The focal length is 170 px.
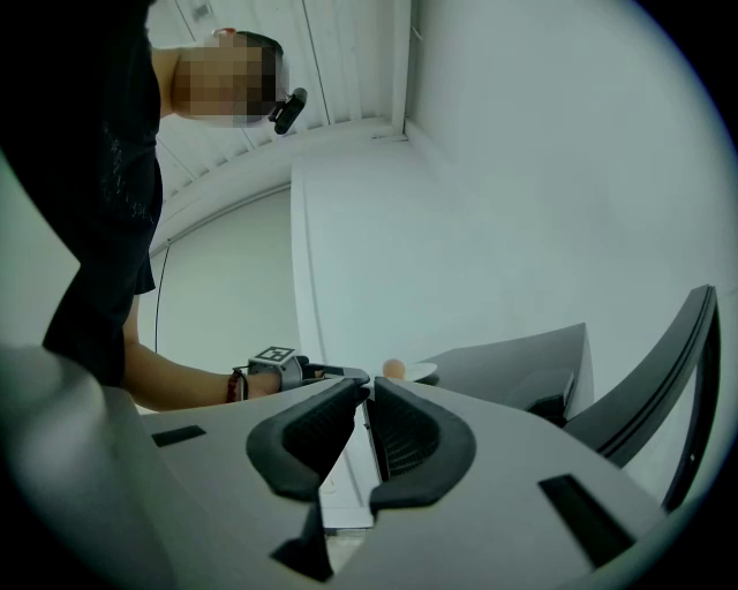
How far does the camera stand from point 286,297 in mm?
1029

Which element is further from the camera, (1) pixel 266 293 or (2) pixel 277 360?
(1) pixel 266 293

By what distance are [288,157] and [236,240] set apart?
819 mm

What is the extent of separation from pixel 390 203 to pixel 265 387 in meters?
1.06

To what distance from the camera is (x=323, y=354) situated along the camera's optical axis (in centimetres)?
77.8

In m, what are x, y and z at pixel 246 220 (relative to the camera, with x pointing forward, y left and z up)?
(1.236, 1.051, 0.628)

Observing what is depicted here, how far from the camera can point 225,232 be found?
122.4cm

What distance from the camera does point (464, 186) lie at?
81.1cm

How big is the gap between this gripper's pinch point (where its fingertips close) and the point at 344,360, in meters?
0.72

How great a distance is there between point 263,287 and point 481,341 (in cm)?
130.6

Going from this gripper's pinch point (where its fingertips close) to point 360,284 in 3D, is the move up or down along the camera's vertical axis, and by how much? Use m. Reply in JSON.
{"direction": "up", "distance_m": 0.105}

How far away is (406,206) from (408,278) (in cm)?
45.8

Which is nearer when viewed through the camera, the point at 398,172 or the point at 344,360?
the point at 344,360

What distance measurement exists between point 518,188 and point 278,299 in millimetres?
1359

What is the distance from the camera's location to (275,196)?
128.7cm

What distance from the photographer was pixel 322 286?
86.7cm

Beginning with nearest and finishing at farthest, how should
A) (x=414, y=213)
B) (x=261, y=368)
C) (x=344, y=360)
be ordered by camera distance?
(x=261, y=368) → (x=344, y=360) → (x=414, y=213)

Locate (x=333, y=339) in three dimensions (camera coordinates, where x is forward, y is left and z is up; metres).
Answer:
(0.795, 0.170, -0.210)

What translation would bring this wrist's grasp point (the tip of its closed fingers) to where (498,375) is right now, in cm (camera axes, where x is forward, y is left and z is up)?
(8.2, -17.7, -5.3)

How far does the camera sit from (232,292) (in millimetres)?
1067

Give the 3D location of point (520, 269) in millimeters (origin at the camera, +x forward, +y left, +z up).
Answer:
(616, -651, 111)

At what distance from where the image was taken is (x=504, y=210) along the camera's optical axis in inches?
24.21

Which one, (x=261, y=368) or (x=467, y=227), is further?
(x=467, y=227)

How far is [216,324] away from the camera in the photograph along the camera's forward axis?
3.323 ft

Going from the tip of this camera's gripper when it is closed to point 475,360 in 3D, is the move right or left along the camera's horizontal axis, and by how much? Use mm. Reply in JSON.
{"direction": "right", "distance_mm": 223}

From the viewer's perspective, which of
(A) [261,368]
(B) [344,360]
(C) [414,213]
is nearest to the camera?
(A) [261,368]

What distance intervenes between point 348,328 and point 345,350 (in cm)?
10.3
